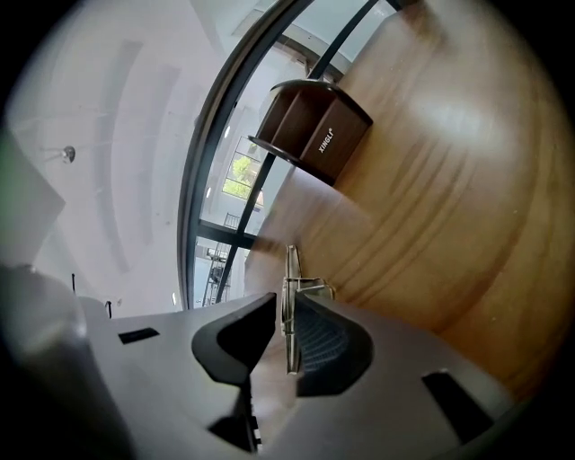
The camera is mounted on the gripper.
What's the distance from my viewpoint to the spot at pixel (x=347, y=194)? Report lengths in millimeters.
about 154 mm
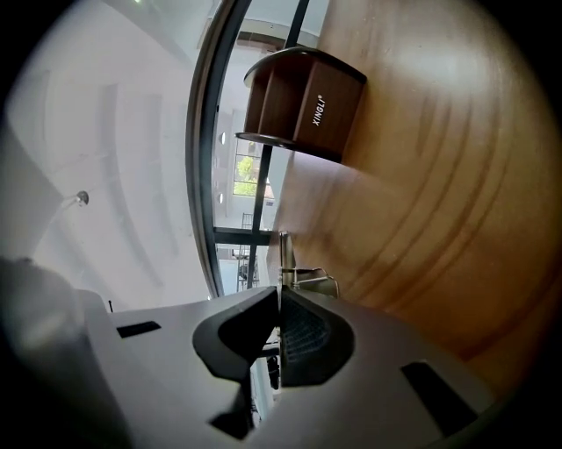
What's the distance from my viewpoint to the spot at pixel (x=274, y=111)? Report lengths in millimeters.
about 165 mm
